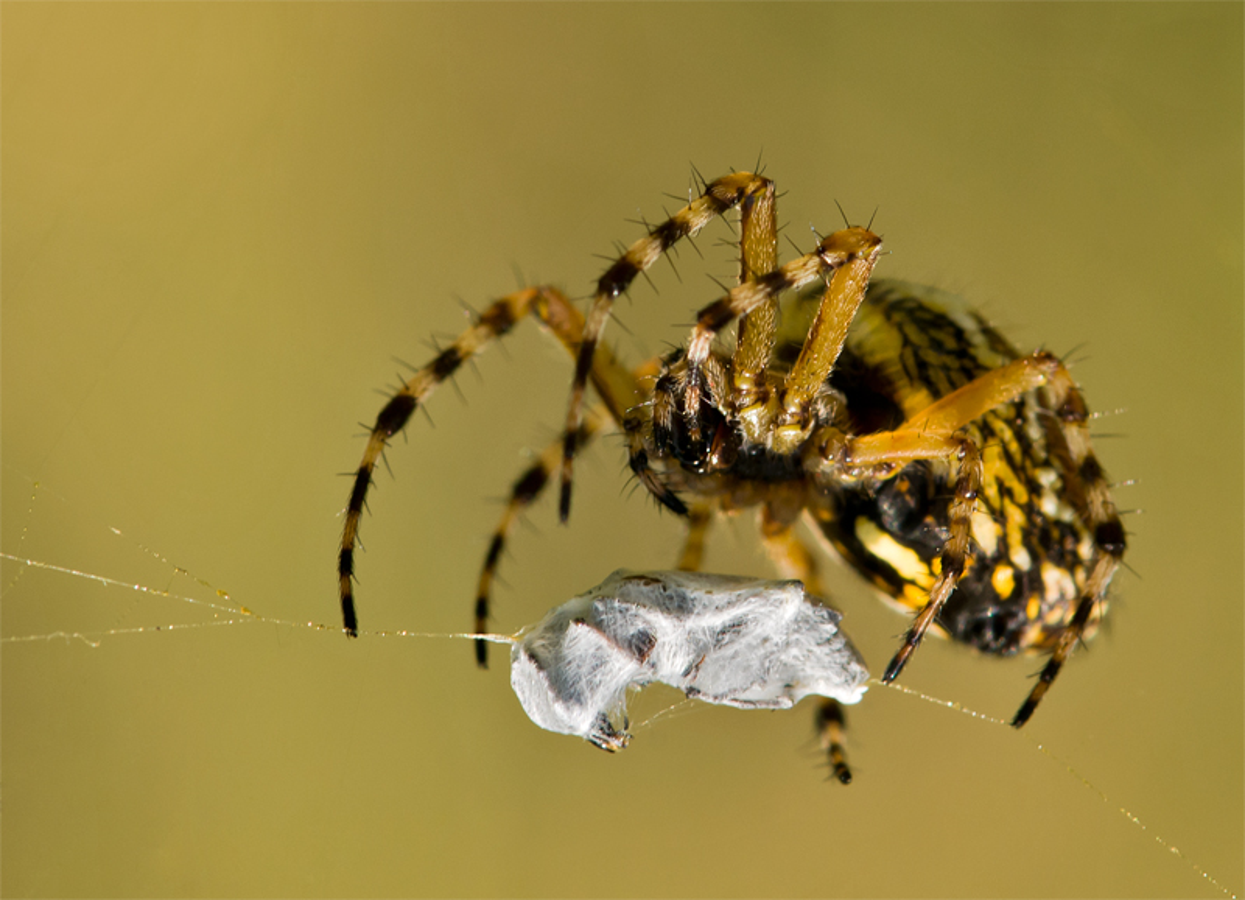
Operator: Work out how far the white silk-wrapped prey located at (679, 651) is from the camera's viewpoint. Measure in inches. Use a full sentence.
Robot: The depth of the white silk-wrapped prey located at (679, 651) is 1.1 inches.
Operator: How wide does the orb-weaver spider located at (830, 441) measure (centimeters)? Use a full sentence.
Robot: The width of the orb-weaver spider located at (830, 441) is 1.4 centimeters.
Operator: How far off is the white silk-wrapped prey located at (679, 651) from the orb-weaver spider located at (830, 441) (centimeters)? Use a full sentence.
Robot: Going straight from the orb-weaver spider located at (830, 441) to the white silk-wrapped prey located at (679, 651) covers 0.7 centimeters.
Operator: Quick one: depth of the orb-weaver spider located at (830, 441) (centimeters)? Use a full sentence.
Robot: The orb-weaver spider located at (830, 441) appears at a camera distance of 3.1 centimeters.
